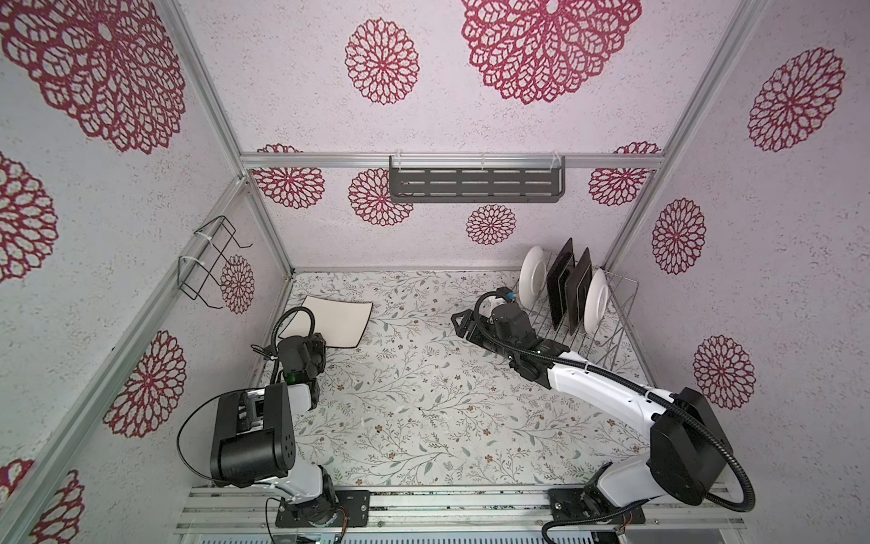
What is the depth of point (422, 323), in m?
1.088
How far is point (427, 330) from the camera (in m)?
1.074
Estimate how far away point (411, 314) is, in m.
1.113
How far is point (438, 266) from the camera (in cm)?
128.0
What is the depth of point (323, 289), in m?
1.177
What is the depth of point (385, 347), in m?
1.034
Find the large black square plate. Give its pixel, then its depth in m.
(562, 265), 0.980 m
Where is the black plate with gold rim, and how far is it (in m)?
(576, 285), 0.932 m
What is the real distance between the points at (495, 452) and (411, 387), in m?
0.276
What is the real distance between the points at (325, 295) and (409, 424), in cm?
53.9
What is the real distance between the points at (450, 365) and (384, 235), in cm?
50.3
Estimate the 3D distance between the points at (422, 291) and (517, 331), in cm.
58.8
